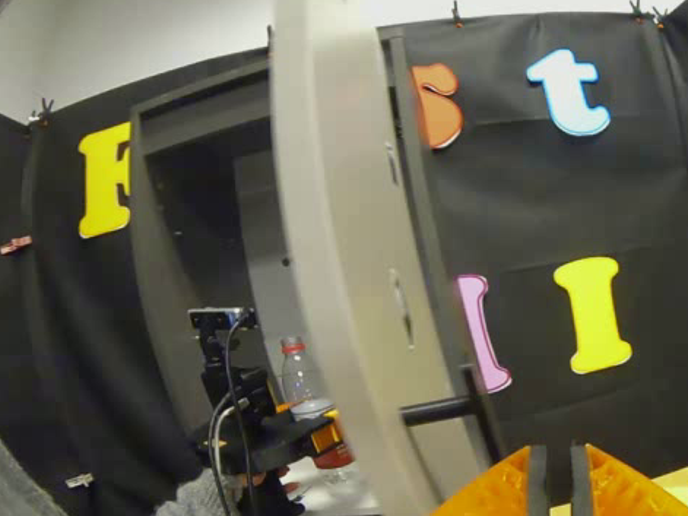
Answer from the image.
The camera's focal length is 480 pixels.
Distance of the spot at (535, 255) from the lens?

Relative to the camera, the spot at (535, 255) sits at a depth of 95.5 centimetres.

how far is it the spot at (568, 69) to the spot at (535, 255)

Measured point to point, the spot at (568, 69) and the spot at (535, 255) are 55.3 centimetres apart.

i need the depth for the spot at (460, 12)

The scene depth at the spot at (460, 12) is 110.0 centimetres.

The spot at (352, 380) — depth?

The range from the camera to the spot at (352, 380) is 14.2 centimetres.

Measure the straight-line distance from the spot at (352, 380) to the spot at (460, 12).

The Euclidean distance from the spot at (352, 380) to the spot at (460, 12) measures 127.7 centimetres.

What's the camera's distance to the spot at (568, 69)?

Along the camera's viewing axis, the spot at (568, 69) is 98.3 centimetres out.

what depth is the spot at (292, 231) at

The distance between the lens and the spot at (292, 231) is 14.6 centimetres.

